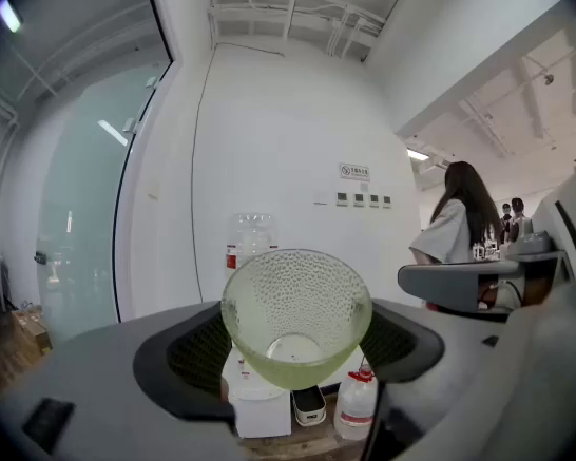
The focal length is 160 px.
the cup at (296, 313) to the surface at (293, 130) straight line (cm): 120
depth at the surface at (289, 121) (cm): 102
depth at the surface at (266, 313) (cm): 12
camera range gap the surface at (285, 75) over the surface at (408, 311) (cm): 98
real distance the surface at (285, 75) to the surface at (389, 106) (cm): 111
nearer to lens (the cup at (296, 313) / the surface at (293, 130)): cup at (296, 313)
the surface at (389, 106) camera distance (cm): 119
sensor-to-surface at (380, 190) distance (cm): 110
